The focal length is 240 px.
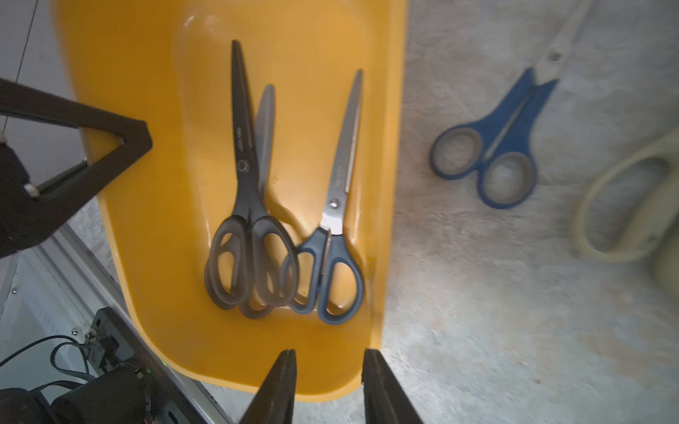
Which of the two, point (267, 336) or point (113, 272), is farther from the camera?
point (113, 272)

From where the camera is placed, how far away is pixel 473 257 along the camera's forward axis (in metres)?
0.166

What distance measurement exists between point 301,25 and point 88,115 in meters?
0.128

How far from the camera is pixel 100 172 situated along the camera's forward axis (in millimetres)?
131

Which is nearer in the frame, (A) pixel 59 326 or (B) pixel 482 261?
(B) pixel 482 261

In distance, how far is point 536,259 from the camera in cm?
15.4

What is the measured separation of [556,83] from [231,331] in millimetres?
276

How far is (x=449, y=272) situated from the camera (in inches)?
6.75

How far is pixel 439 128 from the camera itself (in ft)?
0.560

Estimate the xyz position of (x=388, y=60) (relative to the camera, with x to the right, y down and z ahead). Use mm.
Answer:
(23, -59, 94)

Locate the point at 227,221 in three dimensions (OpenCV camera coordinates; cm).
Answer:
(-8.1, 0.1, 18.7)

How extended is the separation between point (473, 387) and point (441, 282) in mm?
72

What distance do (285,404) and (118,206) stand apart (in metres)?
0.155

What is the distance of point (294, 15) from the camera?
0.150 meters

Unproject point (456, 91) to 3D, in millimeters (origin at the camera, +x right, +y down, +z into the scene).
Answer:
(87, -85, 167)

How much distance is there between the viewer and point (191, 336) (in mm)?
179

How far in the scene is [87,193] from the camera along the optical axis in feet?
0.413

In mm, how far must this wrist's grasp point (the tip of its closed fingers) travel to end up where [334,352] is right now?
77

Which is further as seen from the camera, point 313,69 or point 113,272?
point 113,272

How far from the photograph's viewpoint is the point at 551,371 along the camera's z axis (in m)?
0.153

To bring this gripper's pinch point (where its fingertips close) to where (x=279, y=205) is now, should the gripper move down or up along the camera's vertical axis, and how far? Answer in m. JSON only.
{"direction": "up", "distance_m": 0.062}

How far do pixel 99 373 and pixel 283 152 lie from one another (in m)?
0.333

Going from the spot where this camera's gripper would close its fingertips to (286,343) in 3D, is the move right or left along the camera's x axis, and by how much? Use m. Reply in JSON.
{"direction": "left", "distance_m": 0.034}

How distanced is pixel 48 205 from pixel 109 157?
0.115 ft

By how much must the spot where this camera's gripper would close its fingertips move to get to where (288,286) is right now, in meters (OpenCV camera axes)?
(-0.034, -0.002, 0.093)
